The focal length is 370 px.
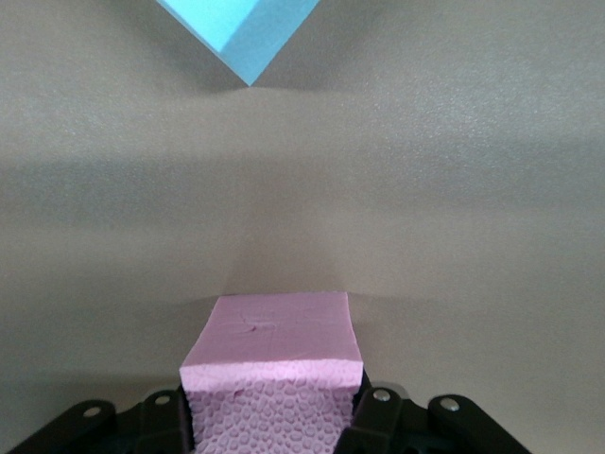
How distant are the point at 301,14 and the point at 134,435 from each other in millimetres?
152

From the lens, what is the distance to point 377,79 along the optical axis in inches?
6.07

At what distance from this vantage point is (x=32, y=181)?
0.535 feet

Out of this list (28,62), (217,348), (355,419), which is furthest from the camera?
(28,62)

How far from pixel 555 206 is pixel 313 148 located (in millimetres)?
113

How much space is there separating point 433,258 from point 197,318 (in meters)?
0.116

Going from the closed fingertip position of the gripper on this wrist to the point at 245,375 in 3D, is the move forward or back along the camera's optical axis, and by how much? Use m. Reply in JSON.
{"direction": "back", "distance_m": 0.049}

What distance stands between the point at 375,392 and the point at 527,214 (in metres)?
0.111

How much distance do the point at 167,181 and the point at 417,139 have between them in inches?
4.40

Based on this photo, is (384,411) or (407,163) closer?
(384,411)

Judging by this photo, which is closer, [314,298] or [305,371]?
[305,371]

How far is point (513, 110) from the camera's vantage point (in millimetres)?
157

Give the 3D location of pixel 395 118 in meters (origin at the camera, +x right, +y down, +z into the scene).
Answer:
(0.039, -0.047, 0.157)

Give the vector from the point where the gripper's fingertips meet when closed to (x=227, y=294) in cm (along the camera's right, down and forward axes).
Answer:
(-2.6, -2.8, 1.0)

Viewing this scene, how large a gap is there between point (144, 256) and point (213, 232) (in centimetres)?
3.5

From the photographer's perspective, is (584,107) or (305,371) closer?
(305,371)

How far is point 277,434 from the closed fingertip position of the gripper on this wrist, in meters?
0.047

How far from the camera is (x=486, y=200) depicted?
16.5 cm

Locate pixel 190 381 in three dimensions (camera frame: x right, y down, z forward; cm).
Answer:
(-3.6, 4.9, 11.6)

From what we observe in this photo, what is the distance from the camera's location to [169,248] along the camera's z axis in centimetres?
16.9

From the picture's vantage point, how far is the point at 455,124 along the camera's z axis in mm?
158

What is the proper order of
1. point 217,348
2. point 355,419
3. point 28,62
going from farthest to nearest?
point 28,62
point 217,348
point 355,419

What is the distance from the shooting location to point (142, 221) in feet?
0.547

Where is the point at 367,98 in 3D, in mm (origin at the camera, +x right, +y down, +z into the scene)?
(27, -55, 156)

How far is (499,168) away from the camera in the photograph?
162mm

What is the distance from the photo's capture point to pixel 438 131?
15.9 centimetres

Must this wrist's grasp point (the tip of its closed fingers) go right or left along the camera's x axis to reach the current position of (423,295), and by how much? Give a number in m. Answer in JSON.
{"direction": "right", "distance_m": 0.068}
